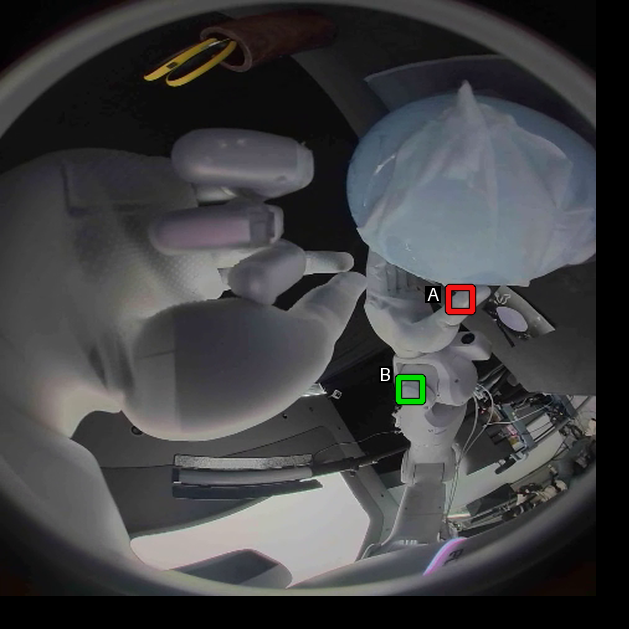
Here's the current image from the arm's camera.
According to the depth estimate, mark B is 20.4 cm from the camera.
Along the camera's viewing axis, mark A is 14.1 cm out.
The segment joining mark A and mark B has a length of 15.0 cm.
